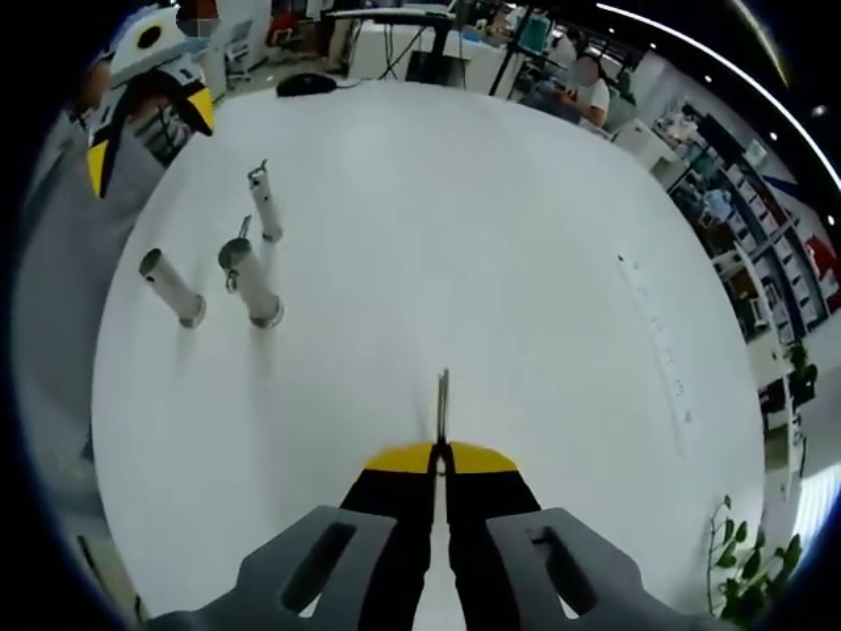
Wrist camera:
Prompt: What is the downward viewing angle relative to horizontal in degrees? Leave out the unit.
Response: 61

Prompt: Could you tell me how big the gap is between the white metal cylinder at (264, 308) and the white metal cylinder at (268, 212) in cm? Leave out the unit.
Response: 5.3

